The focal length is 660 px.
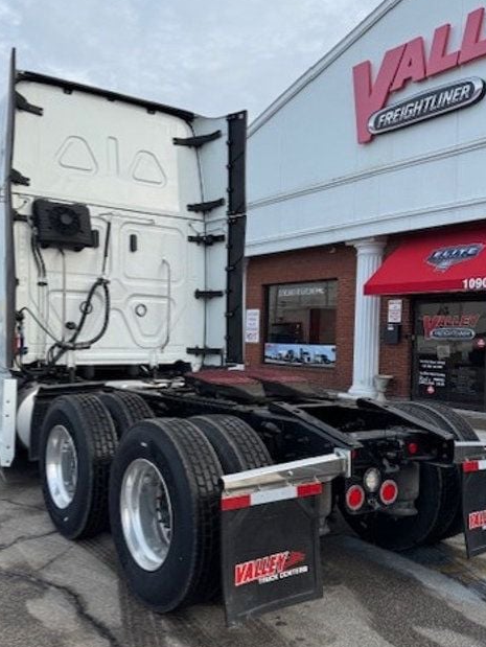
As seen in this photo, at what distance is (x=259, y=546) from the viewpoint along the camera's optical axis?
3.15 m

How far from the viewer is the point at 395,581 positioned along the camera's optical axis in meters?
4.23

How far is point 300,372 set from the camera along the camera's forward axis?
16.0m

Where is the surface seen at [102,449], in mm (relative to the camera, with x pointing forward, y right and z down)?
(4611, -997, 900)

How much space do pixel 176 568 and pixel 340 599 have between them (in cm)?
115

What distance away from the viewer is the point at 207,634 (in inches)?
133

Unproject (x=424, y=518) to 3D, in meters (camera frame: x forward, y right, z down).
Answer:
(4.46, 1.23, 1.32)

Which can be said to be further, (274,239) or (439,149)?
(274,239)

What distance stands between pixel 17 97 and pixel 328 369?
10.6 meters

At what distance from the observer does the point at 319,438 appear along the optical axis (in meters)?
3.76

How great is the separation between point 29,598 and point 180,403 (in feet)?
5.84

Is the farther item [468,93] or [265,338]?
[265,338]

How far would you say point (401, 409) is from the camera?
4839mm

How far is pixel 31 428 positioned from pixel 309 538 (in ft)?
10.7

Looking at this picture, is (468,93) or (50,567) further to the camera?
(468,93)

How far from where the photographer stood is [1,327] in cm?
584

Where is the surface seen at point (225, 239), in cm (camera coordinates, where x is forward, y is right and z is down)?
(692, -19, -87)

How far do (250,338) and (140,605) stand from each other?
546 inches

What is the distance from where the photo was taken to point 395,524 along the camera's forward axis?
15.5 ft

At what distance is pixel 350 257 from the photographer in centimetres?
1465

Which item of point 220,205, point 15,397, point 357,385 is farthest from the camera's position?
point 357,385

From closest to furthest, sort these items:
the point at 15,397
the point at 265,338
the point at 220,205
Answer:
the point at 15,397
the point at 220,205
the point at 265,338

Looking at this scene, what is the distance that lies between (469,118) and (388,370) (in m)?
5.04
